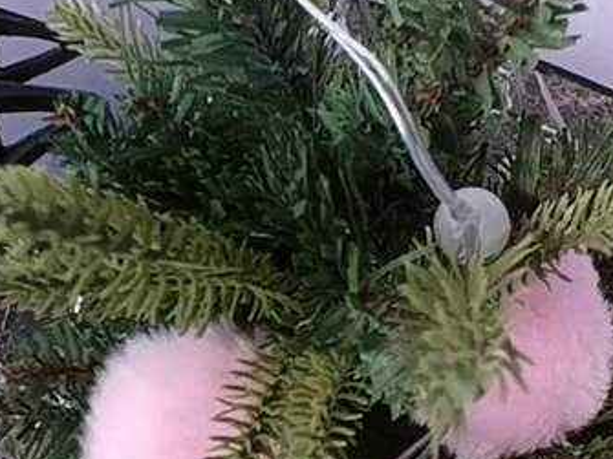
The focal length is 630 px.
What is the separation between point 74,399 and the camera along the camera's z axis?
0.14m

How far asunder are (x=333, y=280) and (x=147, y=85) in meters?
0.07

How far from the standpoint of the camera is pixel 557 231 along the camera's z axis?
111mm

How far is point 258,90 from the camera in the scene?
0.446 feet

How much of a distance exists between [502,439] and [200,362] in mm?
73

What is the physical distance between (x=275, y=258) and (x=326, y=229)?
0.01 metres

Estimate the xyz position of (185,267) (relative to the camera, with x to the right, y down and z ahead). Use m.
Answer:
(-0.022, 0.007, 0.112)

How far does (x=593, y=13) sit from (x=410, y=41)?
57.6 cm

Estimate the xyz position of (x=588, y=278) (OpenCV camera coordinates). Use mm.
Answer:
(68, 11, 140)

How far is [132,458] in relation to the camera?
11.5 cm

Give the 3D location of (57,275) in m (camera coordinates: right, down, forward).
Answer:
(-0.043, 0.008, 0.102)

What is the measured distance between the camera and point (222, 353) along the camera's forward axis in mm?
118

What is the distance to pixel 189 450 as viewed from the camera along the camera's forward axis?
11.4 centimetres

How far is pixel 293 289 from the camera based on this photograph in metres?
0.12

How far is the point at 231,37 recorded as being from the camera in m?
0.13

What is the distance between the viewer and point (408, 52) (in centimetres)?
11.4

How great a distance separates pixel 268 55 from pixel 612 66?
23.56 inches
